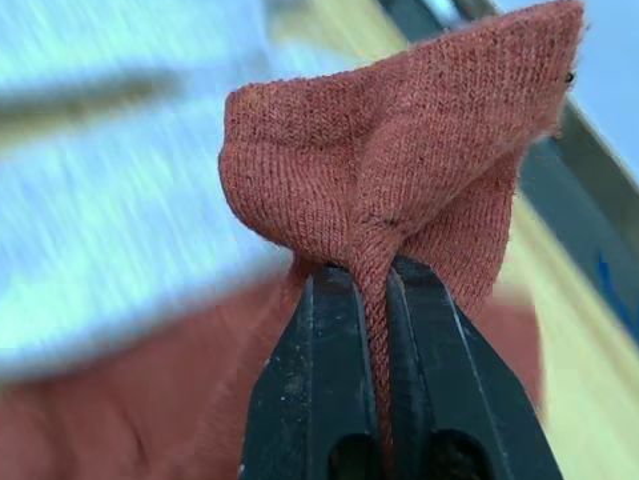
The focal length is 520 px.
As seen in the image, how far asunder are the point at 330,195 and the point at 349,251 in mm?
13

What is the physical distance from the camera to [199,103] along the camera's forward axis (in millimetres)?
221

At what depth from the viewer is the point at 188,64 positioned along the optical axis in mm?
226

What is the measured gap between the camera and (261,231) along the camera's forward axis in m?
0.107

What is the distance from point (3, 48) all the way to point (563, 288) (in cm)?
25.2

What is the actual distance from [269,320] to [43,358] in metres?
0.097

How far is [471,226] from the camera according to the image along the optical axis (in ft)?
0.363

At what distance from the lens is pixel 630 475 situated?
205 millimetres

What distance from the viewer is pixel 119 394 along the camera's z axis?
0.173 m

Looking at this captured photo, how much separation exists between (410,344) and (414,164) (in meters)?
0.035

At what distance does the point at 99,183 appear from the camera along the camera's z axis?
0.197 metres

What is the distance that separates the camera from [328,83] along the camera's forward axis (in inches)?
4.23

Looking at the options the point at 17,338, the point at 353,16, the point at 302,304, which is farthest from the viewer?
the point at 353,16

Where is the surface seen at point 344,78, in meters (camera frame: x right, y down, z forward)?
(0.005, -0.033, 0.107)

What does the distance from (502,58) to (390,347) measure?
0.174 ft

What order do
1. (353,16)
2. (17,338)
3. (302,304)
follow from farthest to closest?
(353,16) > (17,338) > (302,304)

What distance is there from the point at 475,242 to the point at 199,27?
180 mm

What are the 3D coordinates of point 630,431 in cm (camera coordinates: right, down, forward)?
(12.6, 7.7, 21.2)

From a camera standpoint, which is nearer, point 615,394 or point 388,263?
point 388,263

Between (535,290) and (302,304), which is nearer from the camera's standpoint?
(302,304)

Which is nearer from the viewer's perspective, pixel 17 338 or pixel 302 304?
pixel 302 304

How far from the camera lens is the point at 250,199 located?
4.15 inches

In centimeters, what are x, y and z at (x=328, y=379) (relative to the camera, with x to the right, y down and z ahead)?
(0.1, 1.7, 6.6)
